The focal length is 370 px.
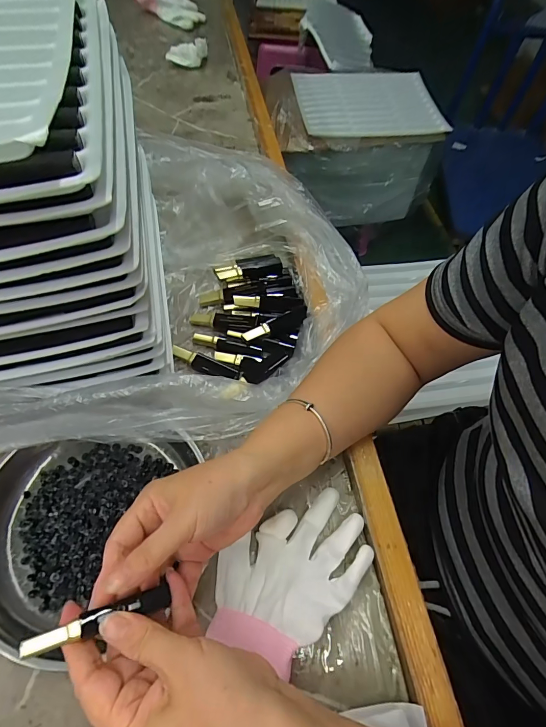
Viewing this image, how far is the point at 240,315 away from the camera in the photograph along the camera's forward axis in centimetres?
44.7

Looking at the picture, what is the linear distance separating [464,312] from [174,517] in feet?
0.842

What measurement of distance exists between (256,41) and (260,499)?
5.052 ft

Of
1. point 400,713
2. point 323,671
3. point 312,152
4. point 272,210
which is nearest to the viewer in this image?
point 400,713

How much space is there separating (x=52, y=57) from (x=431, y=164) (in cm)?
120.6

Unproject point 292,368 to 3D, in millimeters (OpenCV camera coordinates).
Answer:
(21, 5, 406)

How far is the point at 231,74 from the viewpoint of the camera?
0.772 m

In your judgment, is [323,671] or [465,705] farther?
[465,705]

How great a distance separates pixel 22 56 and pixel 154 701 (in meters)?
0.409

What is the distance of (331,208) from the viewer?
1234mm

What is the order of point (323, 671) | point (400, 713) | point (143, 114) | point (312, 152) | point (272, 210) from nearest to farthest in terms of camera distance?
point (400, 713) < point (323, 671) < point (272, 210) < point (143, 114) < point (312, 152)

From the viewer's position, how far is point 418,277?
0.763m

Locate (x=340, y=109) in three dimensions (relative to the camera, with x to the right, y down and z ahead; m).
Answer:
(0.218, -0.818, 1.206)

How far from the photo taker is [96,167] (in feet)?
0.688

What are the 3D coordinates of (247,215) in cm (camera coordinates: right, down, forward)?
(-3.2, -18.5, 47.0)

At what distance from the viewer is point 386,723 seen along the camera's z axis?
10.36 inches

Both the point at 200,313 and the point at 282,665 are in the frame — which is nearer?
the point at 282,665

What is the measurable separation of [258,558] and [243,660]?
0.105m

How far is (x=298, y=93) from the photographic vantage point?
3.731ft

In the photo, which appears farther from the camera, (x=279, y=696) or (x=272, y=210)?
(x=272, y=210)

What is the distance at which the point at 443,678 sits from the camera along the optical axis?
0.283m

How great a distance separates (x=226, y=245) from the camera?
498mm

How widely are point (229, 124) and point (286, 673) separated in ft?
2.566
